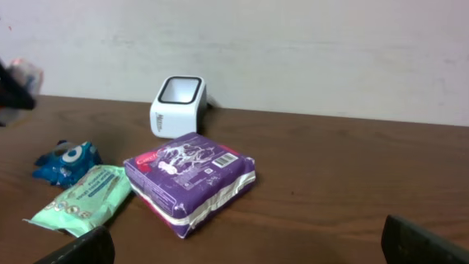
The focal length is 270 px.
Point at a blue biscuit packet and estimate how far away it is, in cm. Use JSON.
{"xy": [64, 164], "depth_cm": 34.2}
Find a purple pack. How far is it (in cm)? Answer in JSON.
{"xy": [190, 176], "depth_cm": 30.9}
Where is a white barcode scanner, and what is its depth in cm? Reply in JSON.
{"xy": [178, 110], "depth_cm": 46.8}
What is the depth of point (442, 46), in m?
0.486
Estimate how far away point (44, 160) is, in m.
0.381
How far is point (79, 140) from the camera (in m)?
0.496
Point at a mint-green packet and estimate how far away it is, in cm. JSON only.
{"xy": [84, 206], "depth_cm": 30.7}
